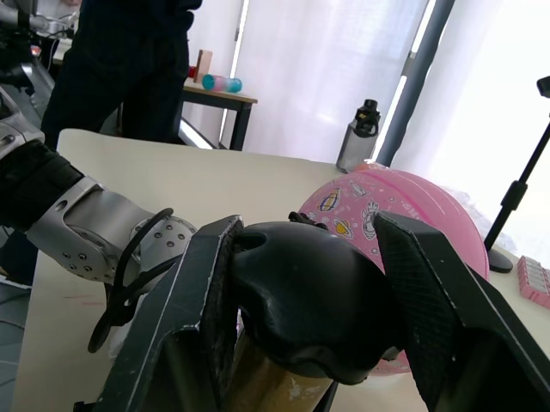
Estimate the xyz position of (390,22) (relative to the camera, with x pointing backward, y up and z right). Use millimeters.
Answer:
(-1128, 608, 396)

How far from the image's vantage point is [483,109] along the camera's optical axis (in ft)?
2.813

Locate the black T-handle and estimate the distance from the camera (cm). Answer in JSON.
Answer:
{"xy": [300, 296], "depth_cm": 7.0}

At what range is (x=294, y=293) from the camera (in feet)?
0.229

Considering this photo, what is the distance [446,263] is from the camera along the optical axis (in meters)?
0.067

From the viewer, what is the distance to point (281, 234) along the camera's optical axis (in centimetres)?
8.4

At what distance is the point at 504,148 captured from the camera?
806 millimetres

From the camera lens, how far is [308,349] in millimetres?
63

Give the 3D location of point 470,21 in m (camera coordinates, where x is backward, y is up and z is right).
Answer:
(-0.901, 0.492, 0.534)

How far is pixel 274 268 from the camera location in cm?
7.5

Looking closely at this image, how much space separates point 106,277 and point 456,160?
0.921 meters

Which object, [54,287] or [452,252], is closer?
[452,252]

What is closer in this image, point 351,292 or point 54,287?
point 351,292

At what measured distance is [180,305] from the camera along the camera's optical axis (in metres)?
0.061

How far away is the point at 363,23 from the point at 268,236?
54.20 inches

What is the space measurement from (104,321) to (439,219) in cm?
23.5

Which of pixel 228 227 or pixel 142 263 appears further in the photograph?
pixel 142 263

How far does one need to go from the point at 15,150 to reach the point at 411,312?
10.31 inches
